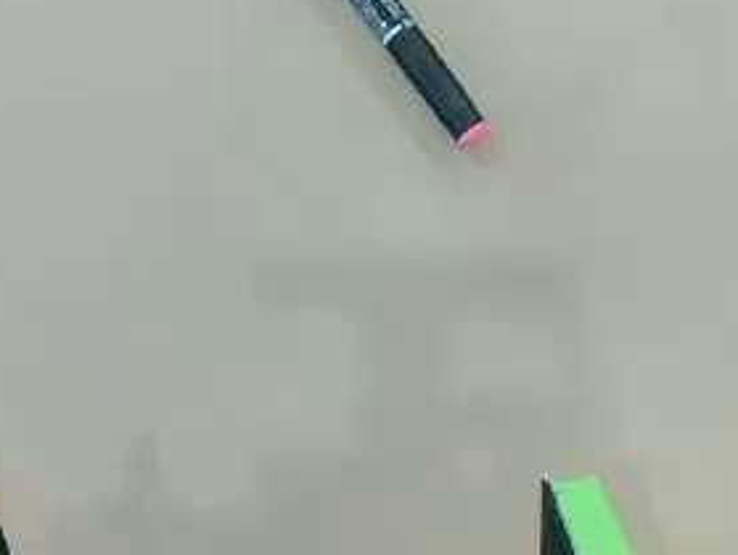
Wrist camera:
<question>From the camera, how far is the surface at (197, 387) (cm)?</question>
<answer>25.2</answer>
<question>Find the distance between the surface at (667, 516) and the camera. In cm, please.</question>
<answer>24.3</answer>
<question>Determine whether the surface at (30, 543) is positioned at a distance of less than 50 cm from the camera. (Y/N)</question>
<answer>Y</answer>
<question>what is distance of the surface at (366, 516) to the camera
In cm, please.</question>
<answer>24.7</answer>
